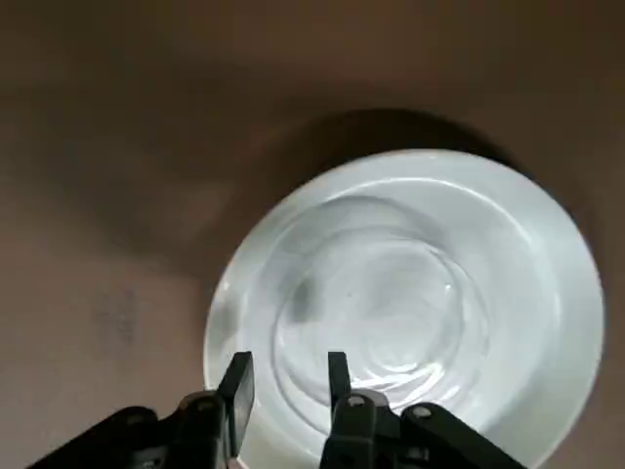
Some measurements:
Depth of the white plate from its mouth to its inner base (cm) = 1.6
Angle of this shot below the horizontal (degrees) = 78
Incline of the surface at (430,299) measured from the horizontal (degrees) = 1
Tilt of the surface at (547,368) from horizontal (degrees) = 39
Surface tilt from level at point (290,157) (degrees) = 0
